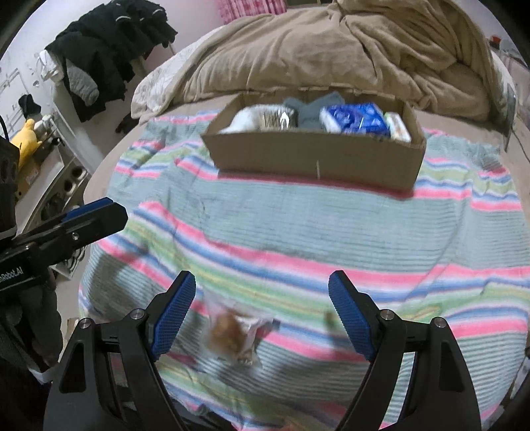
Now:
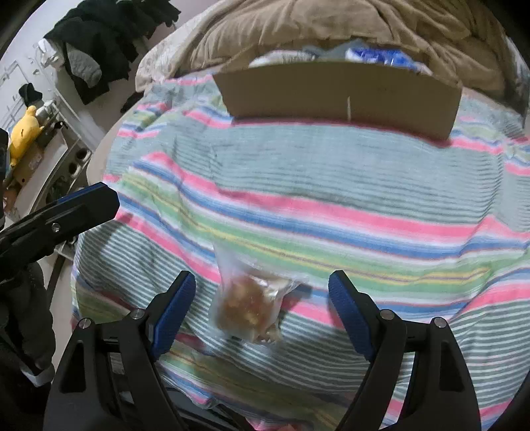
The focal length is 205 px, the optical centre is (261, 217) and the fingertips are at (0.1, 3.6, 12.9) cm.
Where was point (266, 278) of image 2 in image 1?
[242, 315]
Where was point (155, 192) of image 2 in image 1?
[154, 238]
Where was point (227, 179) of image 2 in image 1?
[213, 231]
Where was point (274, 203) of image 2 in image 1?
[250, 255]
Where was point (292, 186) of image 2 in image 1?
[265, 242]
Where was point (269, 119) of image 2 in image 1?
[249, 175]
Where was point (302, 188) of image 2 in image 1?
[272, 245]
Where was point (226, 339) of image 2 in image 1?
[213, 359]
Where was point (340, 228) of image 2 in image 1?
[302, 277]
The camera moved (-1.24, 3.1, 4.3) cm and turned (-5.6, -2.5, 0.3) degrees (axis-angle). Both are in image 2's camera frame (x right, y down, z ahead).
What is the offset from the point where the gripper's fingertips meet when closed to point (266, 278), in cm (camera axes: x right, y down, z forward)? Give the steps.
Match in image 1: (242, 315)
Lens distortion: too large to triangulate
Depth by eye ≈ 14.0 cm
Right of the camera = (x - centre x) * depth / focal length = (266 - 261) * 14.0 / 205 = 0.3 cm
Down from the camera = (y - centre y) * depth / focal length = (278 - 217) * 14.0 / 205 = 4.2 cm
Offset = (right, down, depth) - fingertips = (0.3, 4.2, 14.0) - (0.1, 3.6, 12.9) = (0.2, 0.6, 1.1) cm
Would the fingertips close on that exact spot? maybe
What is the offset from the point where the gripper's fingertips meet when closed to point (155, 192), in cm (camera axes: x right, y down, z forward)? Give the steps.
Match in image 1: (154, 238)
Lens distortion: too large to triangulate
Depth by eye ≈ 19.3 cm
Right of the camera ≈ -11.1 cm
Down from the camera ≈ -2.7 cm
Offset = (right, down, depth) - fingertips = (-11.1, -2.7, 19.3) - (0.1, 3.6, 12.9) = (-11.2, -6.3, 6.4) cm
Would the fingertips close on that exact spot? no
